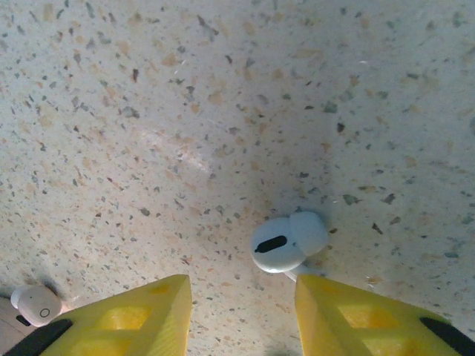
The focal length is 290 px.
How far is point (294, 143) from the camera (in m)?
0.079
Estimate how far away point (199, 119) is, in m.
0.085
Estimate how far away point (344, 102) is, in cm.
7.1
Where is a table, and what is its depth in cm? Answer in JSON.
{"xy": [223, 111], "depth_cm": 8.2}
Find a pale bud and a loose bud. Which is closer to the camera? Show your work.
Pale bud: pixel (37, 302), depth ≈ 14.3 cm
Loose bud: pixel (286, 243), depth ≈ 8.9 cm
Depths: 8.9 < 14.3
Closer: loose bud
